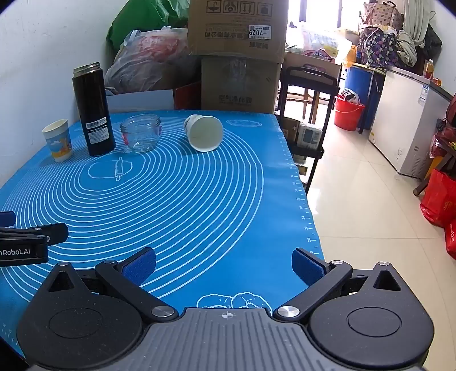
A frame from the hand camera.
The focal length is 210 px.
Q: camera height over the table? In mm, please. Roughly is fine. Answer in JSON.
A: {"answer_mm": 193}
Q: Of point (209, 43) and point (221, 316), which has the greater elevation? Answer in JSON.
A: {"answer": "point (209, 43)"}
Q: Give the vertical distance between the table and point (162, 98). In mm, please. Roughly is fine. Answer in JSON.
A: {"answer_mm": 40}
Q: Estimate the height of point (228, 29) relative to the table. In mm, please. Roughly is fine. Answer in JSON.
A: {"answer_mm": 252}
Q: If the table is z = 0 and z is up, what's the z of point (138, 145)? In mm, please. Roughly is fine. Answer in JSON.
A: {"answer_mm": 18}
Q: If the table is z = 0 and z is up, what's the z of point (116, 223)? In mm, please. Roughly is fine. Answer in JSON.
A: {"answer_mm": 0}
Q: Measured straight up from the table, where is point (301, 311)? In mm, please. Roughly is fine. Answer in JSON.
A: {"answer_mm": 130}
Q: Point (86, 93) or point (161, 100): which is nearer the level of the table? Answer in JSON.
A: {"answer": "point (161, 100)"}
